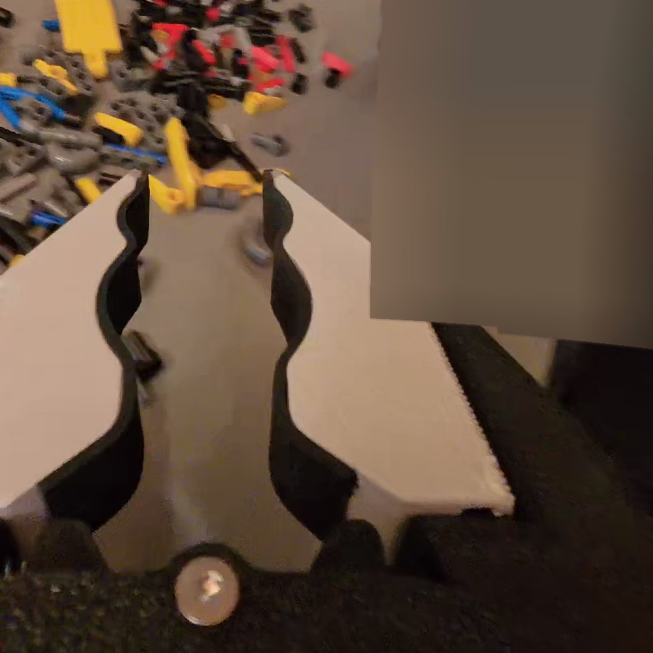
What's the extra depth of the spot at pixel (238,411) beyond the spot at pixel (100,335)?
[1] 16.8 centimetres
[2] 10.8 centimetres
2
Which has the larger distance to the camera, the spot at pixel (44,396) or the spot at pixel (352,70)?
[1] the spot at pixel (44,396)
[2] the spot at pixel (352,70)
2
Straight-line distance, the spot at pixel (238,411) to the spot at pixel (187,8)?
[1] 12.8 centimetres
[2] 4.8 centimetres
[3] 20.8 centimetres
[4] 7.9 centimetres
3
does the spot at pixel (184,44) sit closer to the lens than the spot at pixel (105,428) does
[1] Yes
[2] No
2
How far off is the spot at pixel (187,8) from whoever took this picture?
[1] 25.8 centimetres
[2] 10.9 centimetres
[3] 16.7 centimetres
1
